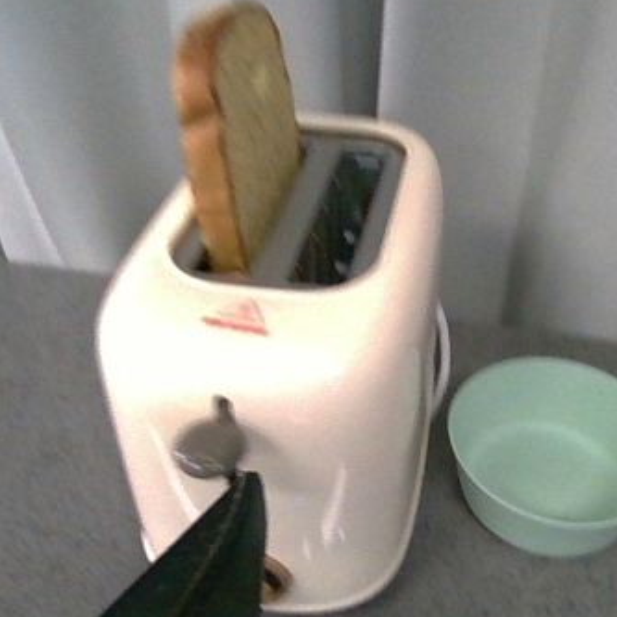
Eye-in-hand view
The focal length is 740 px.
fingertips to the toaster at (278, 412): 0.16 metres
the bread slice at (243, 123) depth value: 0.31 metres
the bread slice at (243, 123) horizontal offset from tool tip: 0.07 metres to the left
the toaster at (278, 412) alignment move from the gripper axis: 0.05 metres to the left, 0.08 metres down
